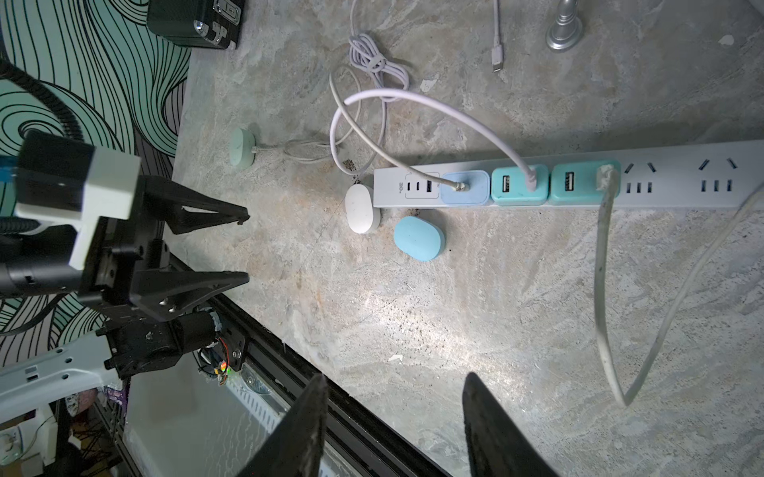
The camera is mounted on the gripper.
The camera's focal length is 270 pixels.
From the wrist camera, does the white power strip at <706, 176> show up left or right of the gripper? right
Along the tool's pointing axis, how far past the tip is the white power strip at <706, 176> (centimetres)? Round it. 13 cm
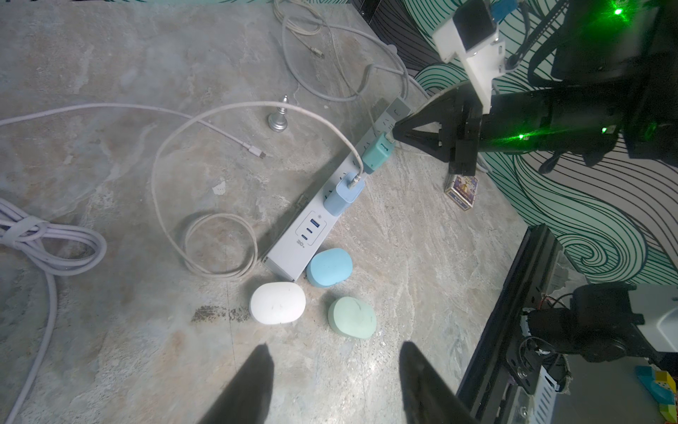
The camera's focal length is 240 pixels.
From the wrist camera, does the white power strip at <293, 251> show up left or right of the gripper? left
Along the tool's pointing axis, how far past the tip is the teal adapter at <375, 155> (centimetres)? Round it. 26 cm
